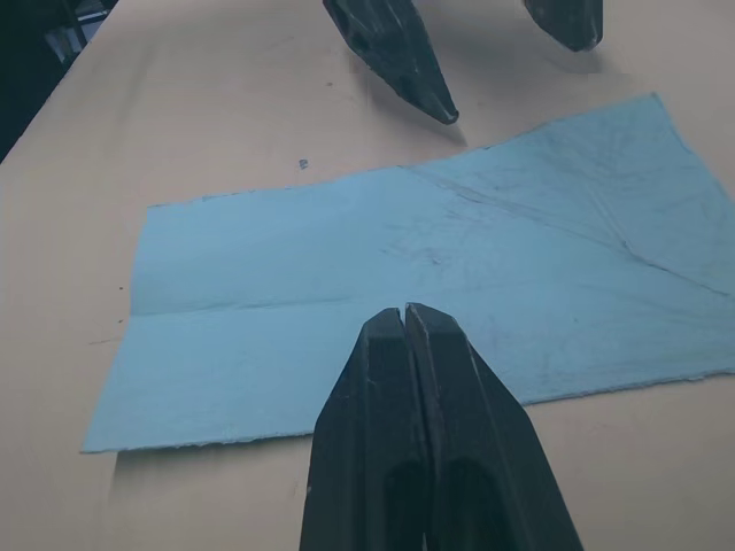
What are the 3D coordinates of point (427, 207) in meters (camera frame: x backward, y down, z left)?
(-0.130, -0.019, -0.017)

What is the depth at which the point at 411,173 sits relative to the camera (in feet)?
0.459

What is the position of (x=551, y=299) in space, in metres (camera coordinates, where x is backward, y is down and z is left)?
(-0.105, 0.006, -0.043)

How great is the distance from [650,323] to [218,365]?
0.319 feet

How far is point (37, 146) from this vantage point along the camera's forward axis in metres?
0.196

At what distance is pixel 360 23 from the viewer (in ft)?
0.469

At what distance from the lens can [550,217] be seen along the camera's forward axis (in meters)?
0.121

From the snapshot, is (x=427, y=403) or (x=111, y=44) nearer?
(x=427, y=403)

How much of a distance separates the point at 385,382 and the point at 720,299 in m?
0.082

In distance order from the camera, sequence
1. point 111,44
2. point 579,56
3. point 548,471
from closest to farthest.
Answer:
point 548,471, point 579,56, point 111,44

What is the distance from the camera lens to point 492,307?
106 millimetres

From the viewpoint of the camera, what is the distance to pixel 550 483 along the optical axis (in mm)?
59

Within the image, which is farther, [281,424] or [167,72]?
[167,72]

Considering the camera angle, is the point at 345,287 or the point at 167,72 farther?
the point at 167,72

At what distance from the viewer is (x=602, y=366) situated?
9.4 centimetres

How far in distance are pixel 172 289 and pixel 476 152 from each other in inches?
3.92

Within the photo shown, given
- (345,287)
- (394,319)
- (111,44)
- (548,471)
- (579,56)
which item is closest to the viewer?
(548,471)

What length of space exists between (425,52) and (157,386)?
0.121 m

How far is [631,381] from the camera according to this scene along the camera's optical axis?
9.2cm

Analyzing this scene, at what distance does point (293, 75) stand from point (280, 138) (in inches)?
1.76

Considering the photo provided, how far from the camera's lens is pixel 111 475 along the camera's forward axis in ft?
0.328

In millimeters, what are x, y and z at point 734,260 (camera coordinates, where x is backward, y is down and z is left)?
(-104, -3, -86)

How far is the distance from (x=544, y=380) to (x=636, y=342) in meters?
0.022
